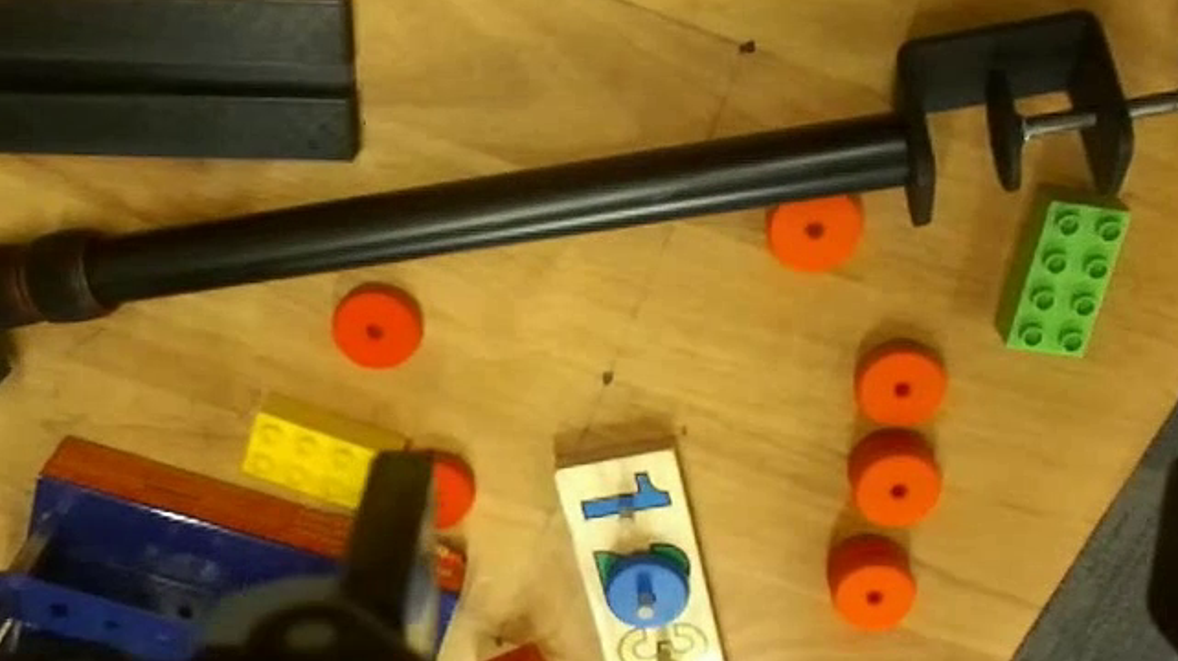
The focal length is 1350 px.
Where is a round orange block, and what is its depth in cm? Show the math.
Pixel: (890, 465)
Opposite edges: (895, 430), (895, 527)
Size in the image = 527 - 430 = 97 px
Actual size ≈ 4.3 cm
Depth = focal length · actual size / size in the image = 1350 · 4.3 / 97 = 59.8 cm
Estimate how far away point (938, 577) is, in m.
0.616
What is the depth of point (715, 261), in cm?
55.3
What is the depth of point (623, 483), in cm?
59.0
